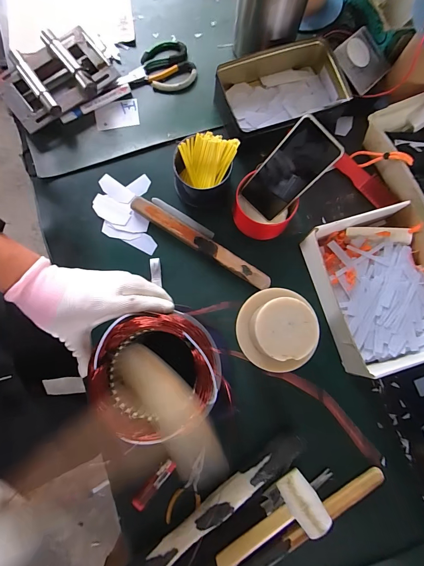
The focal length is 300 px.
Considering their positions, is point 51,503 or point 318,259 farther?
point 51,503

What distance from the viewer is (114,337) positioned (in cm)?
34.2

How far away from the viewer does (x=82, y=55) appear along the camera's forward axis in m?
0.574

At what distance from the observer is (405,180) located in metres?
0.523

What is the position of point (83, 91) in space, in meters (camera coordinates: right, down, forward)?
(-0.235, -0.350, 0.545)

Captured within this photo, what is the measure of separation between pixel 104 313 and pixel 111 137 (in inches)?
15.56

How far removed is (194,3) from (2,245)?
0.664 meters

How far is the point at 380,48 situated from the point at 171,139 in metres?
0.447

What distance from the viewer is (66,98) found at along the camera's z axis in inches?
21.65

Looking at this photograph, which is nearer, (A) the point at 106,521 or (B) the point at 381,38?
(B) the point at 381,38

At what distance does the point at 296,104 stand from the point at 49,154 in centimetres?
48.2

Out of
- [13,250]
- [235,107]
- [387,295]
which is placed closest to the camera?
[13,250]

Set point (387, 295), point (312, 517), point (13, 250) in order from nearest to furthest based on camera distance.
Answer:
point (13, 250)
point (312, 517)
point (387, 295)

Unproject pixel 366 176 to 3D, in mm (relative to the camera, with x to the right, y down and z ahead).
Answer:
(291, -200, 562)

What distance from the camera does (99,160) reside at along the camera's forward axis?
0.561m

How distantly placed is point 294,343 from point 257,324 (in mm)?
51

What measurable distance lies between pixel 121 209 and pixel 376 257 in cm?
45.5

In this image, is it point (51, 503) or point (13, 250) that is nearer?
point (13, 250)

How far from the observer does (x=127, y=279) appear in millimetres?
372

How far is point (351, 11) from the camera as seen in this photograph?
62.1 cm

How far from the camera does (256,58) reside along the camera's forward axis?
1.791ft

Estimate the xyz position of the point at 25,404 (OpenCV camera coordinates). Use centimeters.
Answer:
(-28.8, 18.7, 46.0)

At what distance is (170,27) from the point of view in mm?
629
